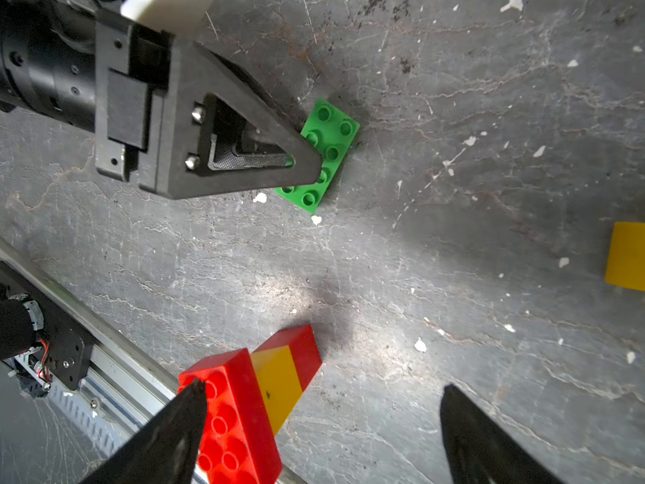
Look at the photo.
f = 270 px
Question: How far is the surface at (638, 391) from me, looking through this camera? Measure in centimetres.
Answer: 15.0 cm

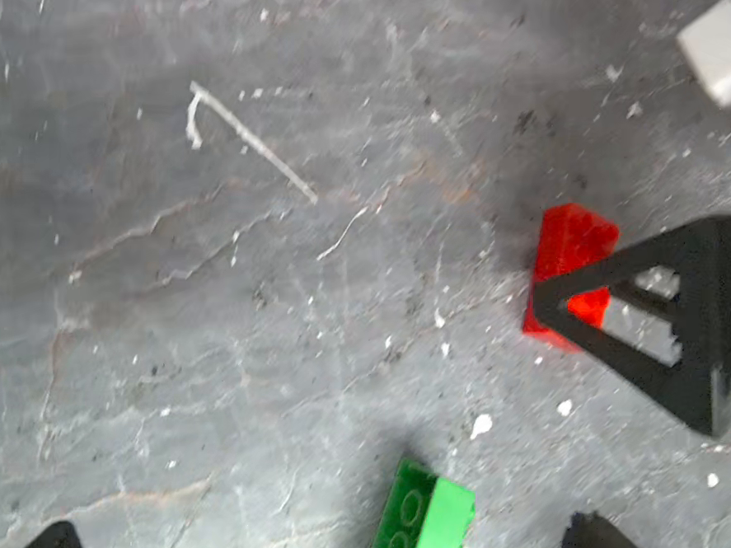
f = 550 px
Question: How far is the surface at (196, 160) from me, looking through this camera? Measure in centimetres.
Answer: 22.2 cm

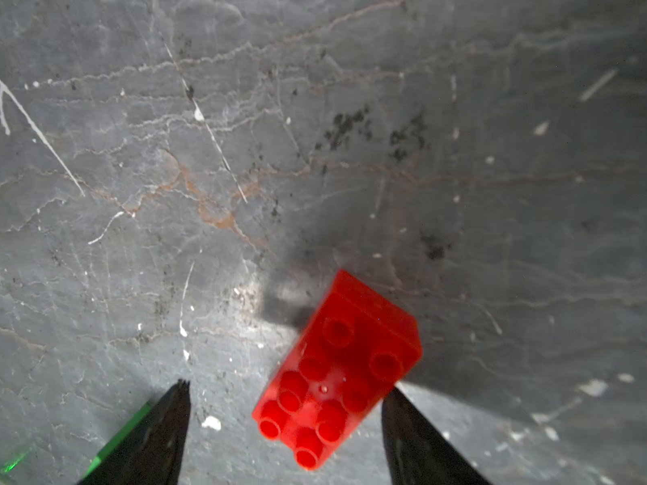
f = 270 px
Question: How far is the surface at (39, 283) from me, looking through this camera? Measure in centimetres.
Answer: 14.1 cm

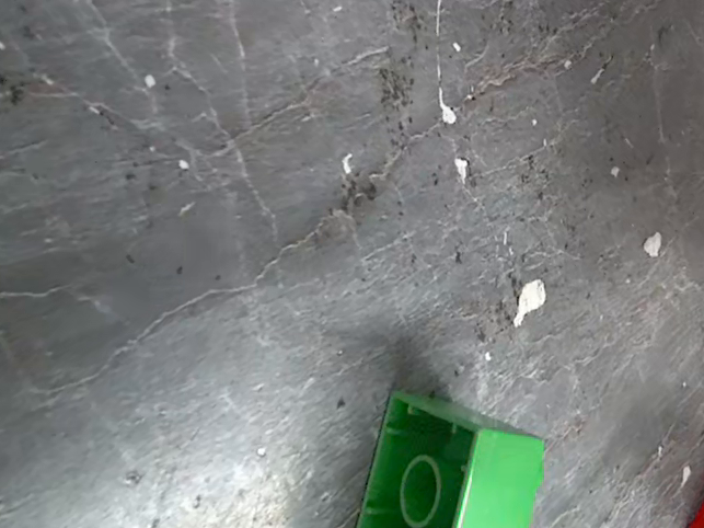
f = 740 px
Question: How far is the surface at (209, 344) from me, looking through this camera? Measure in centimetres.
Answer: 14.6 cm

